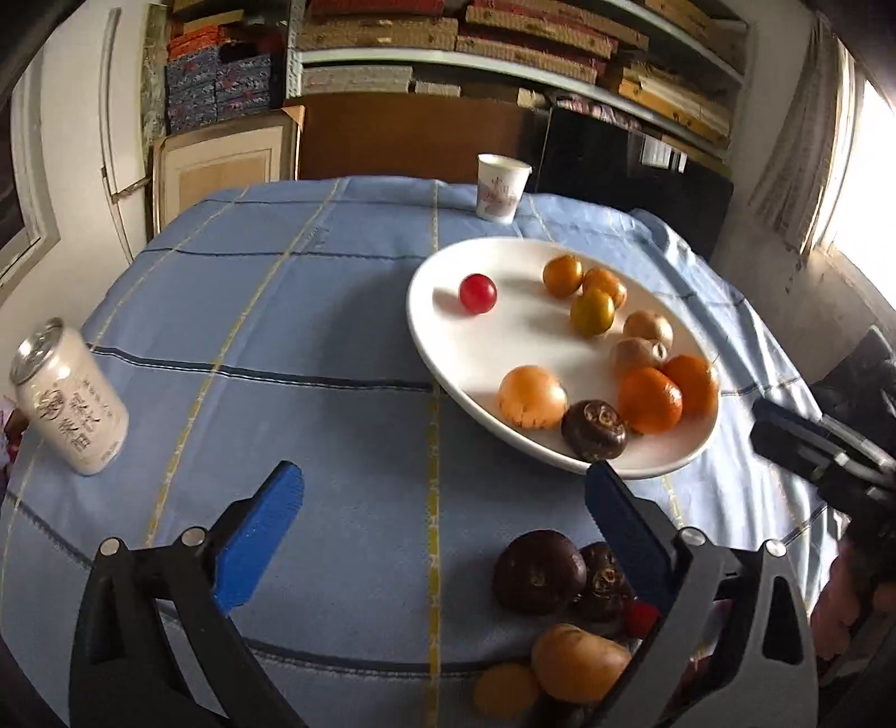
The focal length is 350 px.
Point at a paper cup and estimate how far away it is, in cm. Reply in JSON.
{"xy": [500, 187], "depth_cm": 39.9}
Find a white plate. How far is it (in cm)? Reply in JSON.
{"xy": [504, 341], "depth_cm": 25.5}
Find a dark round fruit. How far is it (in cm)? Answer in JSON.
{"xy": [593, 429], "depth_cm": 17.4}
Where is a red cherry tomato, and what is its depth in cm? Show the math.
Location: (478, 293)
Edge pixels: (477, 273), (477, 315)
Size in pixels = 315 − 273 = 42 px
Physical size ≈ 3.2 cm
Depth = focal length × physical size ÷ size in pixels = 350 × 3.2 ÷ 42 = 26.7 cm
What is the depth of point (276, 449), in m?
0.18
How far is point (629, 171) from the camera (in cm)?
101.0
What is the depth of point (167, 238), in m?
0.32
